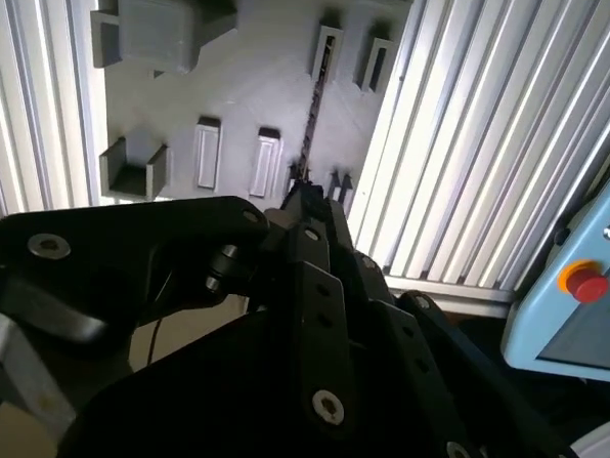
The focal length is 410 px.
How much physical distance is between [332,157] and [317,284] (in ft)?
0.810

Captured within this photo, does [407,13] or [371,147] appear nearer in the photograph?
[407,13]

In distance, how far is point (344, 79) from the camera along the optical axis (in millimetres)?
297

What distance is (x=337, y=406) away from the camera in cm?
6.4

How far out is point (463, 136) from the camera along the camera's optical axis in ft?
1.087

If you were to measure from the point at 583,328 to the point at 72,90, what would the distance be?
503 millimetres

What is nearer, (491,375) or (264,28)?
(491,375)

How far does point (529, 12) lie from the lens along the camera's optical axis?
0.931 ft

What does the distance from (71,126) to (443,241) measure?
33.8 cm

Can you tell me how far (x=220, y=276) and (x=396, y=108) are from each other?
0.256m

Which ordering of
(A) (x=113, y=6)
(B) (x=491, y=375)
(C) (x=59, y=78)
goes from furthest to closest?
1. (C) (x=59, y=78)
2. (A) (x=113, y=6)
3. (B) (x=491, y=375)

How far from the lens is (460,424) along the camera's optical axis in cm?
7.1

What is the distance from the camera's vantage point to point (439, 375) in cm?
8.2

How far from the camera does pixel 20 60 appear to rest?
29.1cm

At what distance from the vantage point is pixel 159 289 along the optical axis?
3.57 inches

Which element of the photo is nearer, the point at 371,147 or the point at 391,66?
the point at 391,66

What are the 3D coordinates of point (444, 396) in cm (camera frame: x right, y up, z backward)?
(2.7, -3.2, -7.7)

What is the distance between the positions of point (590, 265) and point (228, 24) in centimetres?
35.0

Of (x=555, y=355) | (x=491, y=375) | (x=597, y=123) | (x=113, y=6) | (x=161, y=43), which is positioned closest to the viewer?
(x=491, y=375)

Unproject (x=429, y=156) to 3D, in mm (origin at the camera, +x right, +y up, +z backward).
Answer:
(104, 61, -339)

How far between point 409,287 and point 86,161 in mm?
321

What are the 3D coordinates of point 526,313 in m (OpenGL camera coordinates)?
(0.210, -0.080, -0.383)

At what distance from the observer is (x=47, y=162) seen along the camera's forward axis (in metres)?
0.333
